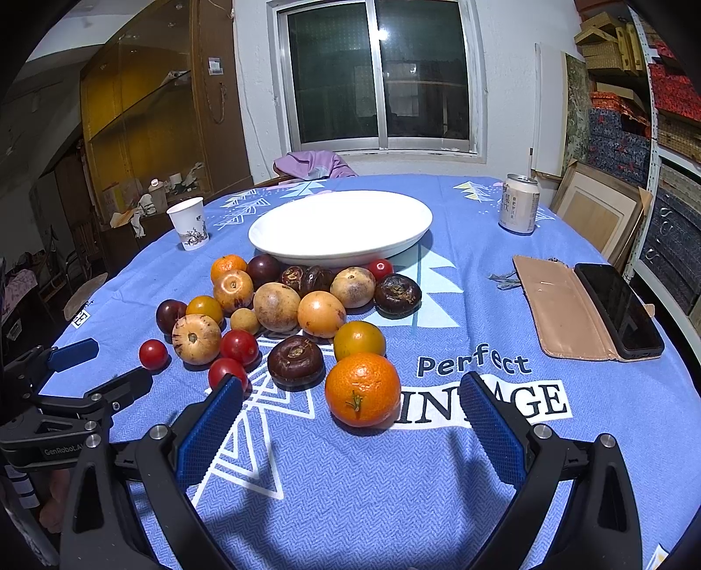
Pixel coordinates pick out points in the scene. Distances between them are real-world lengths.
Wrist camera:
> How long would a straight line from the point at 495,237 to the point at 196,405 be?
The estimated distance from the point at 196,405 to the point at 495,237 is 412 mm.
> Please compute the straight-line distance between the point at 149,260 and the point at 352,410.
The point at 352,410 lies at a distance from the point at 149,260 of about 489 mm.
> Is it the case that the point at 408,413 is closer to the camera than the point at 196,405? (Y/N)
N.
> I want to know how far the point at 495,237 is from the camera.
Looking through the camera, the point at 495,237 is about 360 mm away.
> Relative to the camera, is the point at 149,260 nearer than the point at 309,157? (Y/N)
Y.
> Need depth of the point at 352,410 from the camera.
The estimated depth of the point at 352,410 from the camera is 140 mm.
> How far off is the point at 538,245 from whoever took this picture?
The scene depth at the point at 538,245 is 334 mm.
